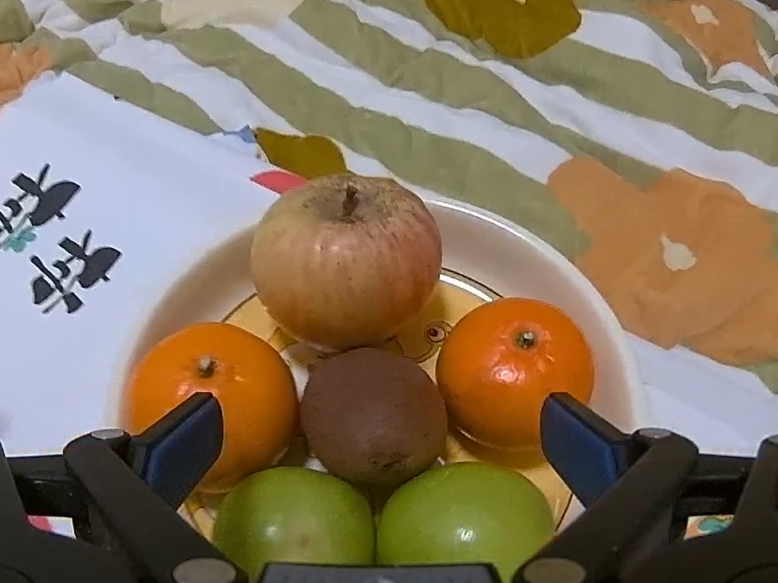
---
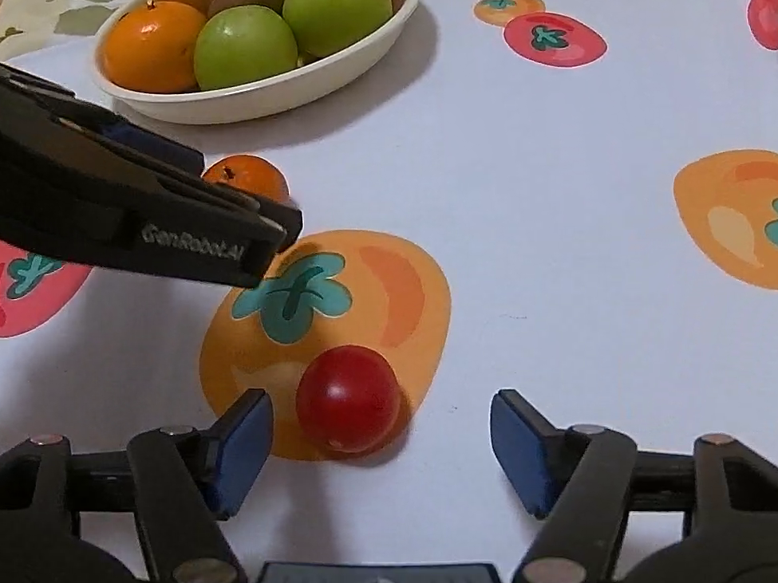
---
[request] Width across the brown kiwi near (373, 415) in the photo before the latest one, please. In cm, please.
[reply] I'd estimate 4.6cm.
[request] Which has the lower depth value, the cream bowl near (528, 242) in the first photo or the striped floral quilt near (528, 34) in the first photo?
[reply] Closer: the cream bowl
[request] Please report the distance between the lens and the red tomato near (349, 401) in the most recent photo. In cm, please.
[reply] Close to 17.0cm.
